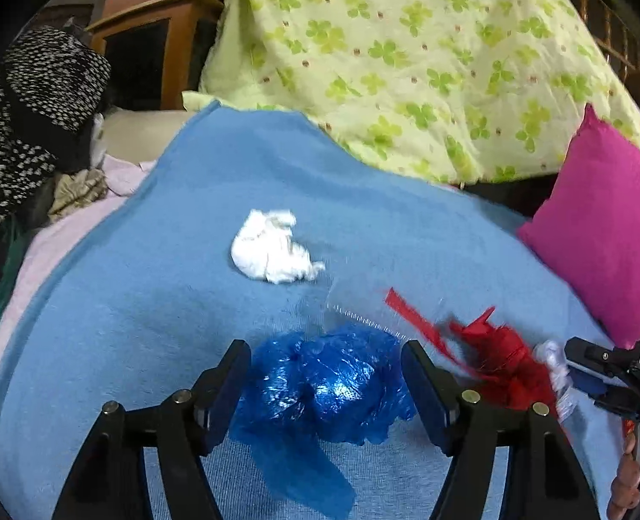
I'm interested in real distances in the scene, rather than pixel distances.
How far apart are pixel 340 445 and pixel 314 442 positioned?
0.031 metres

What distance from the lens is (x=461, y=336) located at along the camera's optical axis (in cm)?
18.9

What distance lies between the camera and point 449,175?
680 millimetres

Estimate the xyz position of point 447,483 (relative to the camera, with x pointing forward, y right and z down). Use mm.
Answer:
(39, 30, 52)

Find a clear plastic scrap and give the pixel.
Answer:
(359, 304)

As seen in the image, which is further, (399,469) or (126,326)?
(126,326)

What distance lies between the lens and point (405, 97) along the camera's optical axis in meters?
0.657

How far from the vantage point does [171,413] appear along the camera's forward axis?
0.197 ft

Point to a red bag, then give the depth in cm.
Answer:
[495,359], 15.8 cm

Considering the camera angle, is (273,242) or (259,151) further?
(259,151)

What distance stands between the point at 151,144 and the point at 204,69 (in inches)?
17.95

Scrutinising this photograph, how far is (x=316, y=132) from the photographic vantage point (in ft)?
1.508

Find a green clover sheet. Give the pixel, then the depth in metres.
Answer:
(410, 69), 0.629 metres

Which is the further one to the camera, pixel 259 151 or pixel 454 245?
pixel 259 151

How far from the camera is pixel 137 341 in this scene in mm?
148

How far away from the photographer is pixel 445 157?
2.213ft

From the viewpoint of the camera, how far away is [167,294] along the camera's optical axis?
7.30 inches

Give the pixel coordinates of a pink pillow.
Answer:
[602, 223]

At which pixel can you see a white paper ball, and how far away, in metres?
(273, 252), 0.208 metres

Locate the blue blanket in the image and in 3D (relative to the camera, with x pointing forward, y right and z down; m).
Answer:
[197, 197], at (0.310, -0.159, -0.083)

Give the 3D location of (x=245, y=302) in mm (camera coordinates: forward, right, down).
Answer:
(196, -58, 33)

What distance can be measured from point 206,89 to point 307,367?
88.7 centimetres

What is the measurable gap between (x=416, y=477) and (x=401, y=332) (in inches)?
4.51
